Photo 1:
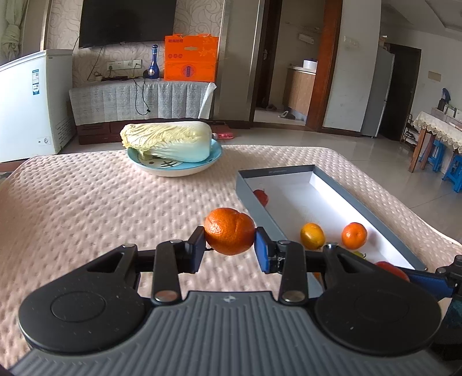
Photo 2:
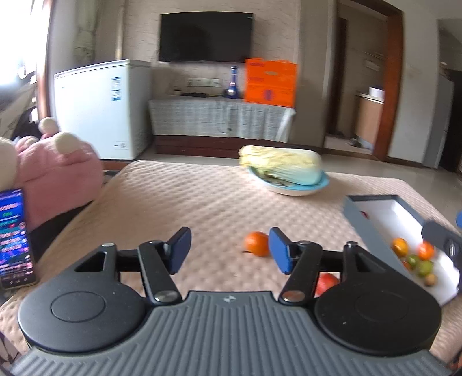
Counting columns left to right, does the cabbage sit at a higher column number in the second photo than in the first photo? Yes.
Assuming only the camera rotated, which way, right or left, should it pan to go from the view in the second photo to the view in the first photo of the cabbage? Right.
